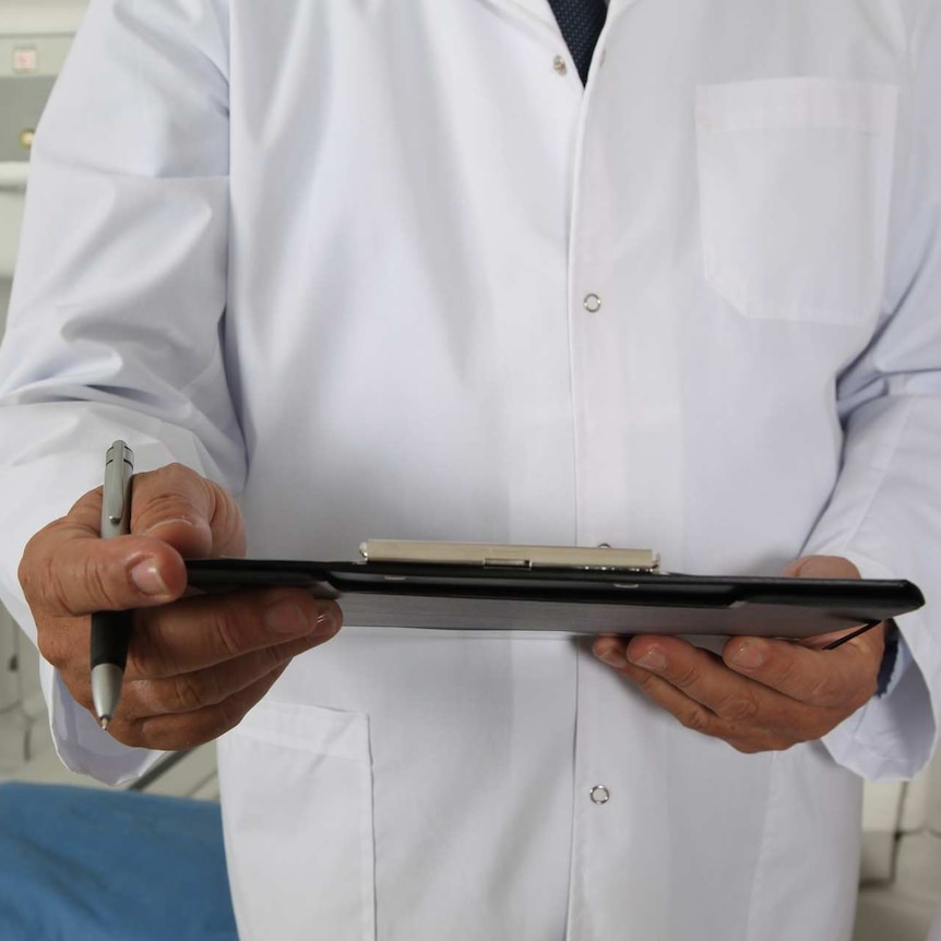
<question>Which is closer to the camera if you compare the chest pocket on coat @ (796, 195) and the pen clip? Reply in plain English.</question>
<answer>In this photo, of the chest pocket on coat @ (796, 195) and the pen clip, the one closer to the camera is the pen clip.</answer>
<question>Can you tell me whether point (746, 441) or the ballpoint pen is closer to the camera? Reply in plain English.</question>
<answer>Measured from the camera, the closer of point (746, 441) and the ballpoint pen is the ballpoint pen.</answer>
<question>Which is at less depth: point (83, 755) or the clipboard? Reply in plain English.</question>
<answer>From the camera's viewpoint, the closer of point (83, 755) and the clipboard is the clipboard.</answer>
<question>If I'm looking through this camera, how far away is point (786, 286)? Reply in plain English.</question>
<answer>Looking through the camera, point (786, 286) is about 99.5 cm away.</answer>
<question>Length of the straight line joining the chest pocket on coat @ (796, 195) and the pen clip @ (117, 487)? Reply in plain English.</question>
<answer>The straight-line distance between the chest pocket on coat @ (796, 195) and the pen clip @ (117, 487) is 50.2 cm.</answer>
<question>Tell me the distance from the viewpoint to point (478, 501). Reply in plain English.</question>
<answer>The distance between the lens and point (478, 501) is 94.5 cm.</answer>
